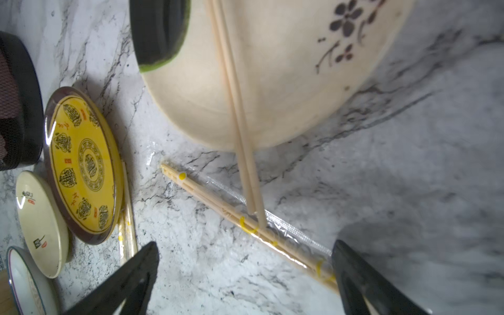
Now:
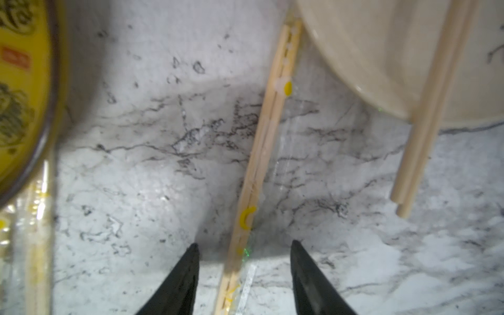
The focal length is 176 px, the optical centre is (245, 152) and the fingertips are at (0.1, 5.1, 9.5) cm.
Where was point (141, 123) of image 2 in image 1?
[151, 185]
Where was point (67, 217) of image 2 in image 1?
[139, 236]
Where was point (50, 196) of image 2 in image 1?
[132, 225]
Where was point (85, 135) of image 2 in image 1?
[137, 195]
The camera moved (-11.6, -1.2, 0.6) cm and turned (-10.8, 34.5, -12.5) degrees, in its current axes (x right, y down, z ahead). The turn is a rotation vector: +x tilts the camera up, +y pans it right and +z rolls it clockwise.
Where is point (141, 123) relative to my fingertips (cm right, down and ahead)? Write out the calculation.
Same point in image 1: (151, 185)
Lens distortion: small
With the camera's turn undone = (151, 185) rotated by (10.8, -34.5, 12.5) degrees = (-98, 106)
Disparity in x = -98 - 141 = -239 px
Pixels from centre = -98 - 245 = -343 px
Depth = (focal length · move right - pixels from centre · move ahead) / disparity = (176 · (-11.6) - (-343) · 0.6) / (-239) = (-2041.6 - (-205.8)) / (-239) = -1835.8 / (-239) = 7.7 cm
Right of the camera = (x - centre x) · depth / focal length = (141 - 245) · 7.7 / 176 = -4.6 cm
Down from the camera = (y - centre y) · depth / focal length = (123 - 152) · 7.7 / 176 = -1.3 cm
Offset = (right, down, depth) - fingertips = (-4.6, -1.3, 7.7) - (0.1, 5.1, 9.5) = (-4.7, -6.4, -1.8) cm
Is that point where the fingertips would close? no
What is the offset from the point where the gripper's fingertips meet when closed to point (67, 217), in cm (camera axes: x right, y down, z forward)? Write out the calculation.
Same point in image 1: (139, 236)
Lens distortion: small
With the camera's turn undone = (139, 236) rotated by (10.8, -34.5, 12.5) degrees = (-147, 197)
Disparity in x = -147 - 67 = -214 px
Pixels from centre = -147 - 245 = -392 px
Depth = (focal length · move right - pixels from centre · move ahead) / disparity = (176 · (-11.6) - (-392) · 0.6) / (-214) = (-2041.6 - (-235.2)) / (-214) = -1806.4 / (-214) = 8.4 cm
Right of the camera ≈ -8.5 cm
Down from the camera ≈ 2.9 cm
Offset = (right, down, depth) - fingertips = (-8.5, 2.9, 8.4) - (0.1, 5.1, 9.5) = (-8.6, -2.2, -1.1) cm
Is that point where the fingertips would close? no
